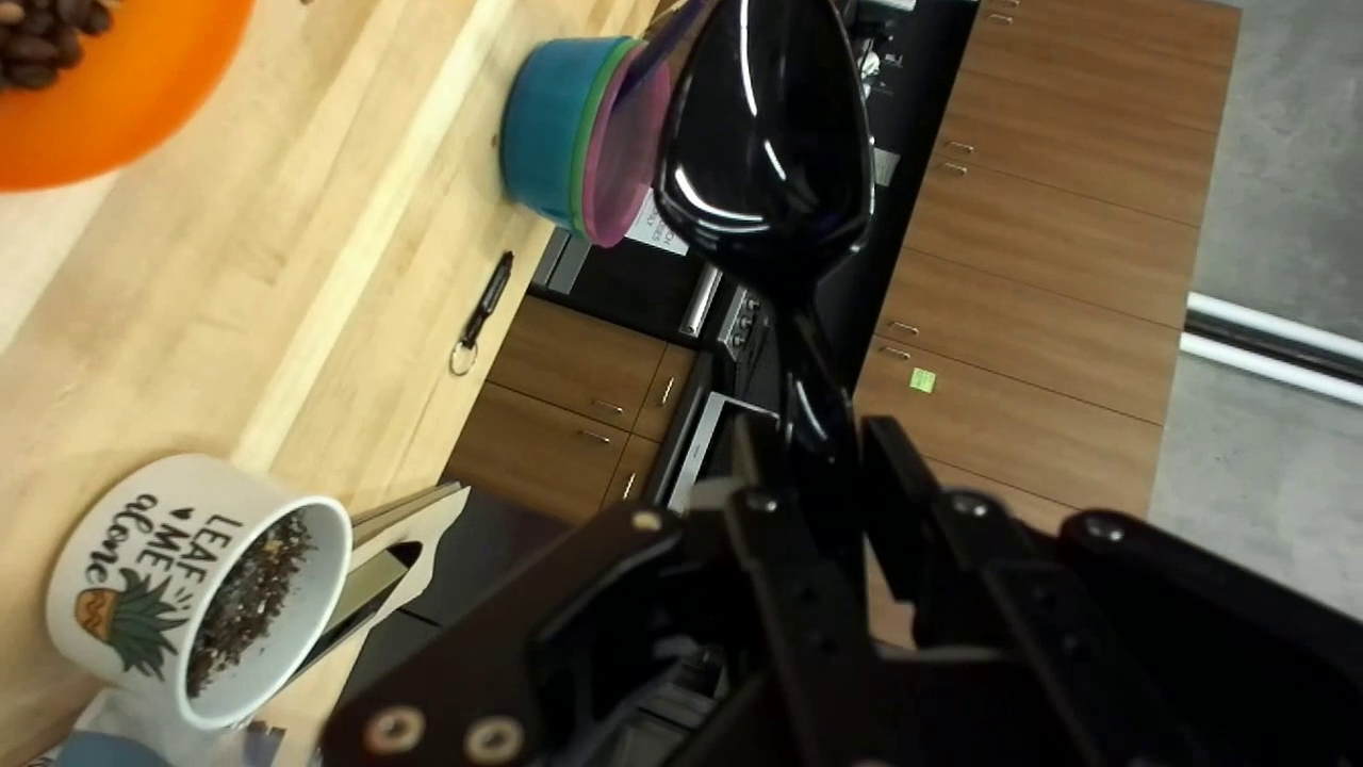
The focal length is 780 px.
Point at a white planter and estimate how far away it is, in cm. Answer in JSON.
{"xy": [160, 533], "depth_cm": 24.1}
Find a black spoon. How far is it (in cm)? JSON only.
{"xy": [761, 128], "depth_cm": 16.6}
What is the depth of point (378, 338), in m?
0.378
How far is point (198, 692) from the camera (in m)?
0.257
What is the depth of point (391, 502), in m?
0.446
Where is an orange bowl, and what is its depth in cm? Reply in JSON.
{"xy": [169, 108], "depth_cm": 17.9}
